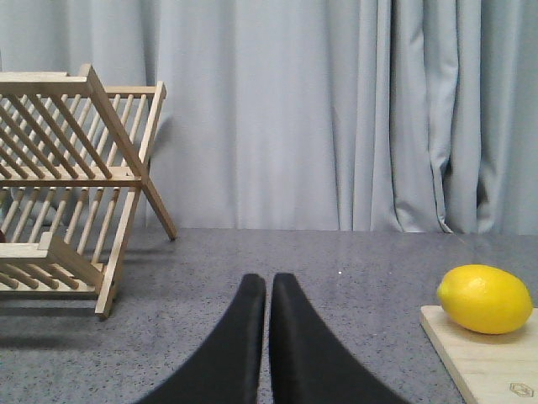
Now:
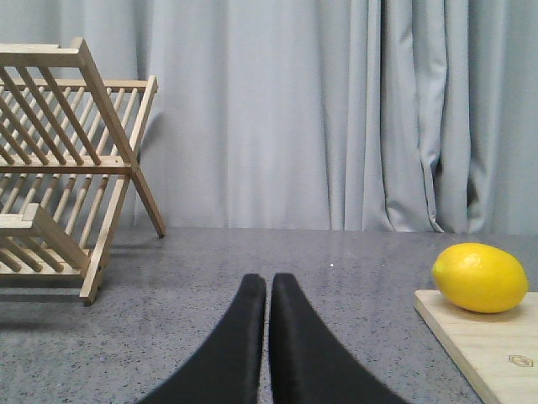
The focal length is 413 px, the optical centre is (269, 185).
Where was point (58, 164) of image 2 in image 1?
[70, 178]
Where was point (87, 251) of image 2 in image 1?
[100, 266]
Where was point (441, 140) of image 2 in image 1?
[451, 141]
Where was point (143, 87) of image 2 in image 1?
[151, 94]
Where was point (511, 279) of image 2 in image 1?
[515, 303]
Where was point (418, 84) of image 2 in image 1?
[428, 86]
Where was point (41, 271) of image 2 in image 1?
[57, 288]
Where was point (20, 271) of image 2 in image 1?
[38, 288]
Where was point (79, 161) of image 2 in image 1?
[90, 174]
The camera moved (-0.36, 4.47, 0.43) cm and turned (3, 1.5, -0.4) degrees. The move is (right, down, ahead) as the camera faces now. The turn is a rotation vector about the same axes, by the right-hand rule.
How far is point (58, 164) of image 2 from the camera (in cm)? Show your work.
In image 1: (70, 178)
Lens distortion: small
Without the rotation = (70, 178) rotated by (-3, -1.5, 0.4) degrees = (56, 198)
Disparity in y = 198 − 164 = 34 px
Pixels from centre = 198 − 185 = 13 px
Depth = (focal length × move down − pixels from centre × move ahead) / disparity = (413 × 4.47 − 13 × 0.43) / 34 = (1846.11 − 5.59) / 34 = 1840.52 / 34 = 54.1 cm
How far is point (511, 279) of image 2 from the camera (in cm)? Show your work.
In image 1: (515, 303)
Lens distortion: small
Without the rotation = (515, 303) rotated by (-3, -1.5, 0.4) degrees = (504, 326)
Disparity in y = 326 − 279 = 47 px
Pixels from centre = 326 − 185 = 141 px
Depth = (focal length × move down − pixels from centre × move ahead) / disparity = (413 × 4.47 − 141 × 0.43) / 47 = (1846.11 − 60.63) / 47 = 1785.48 / 47 = 38.0 cm
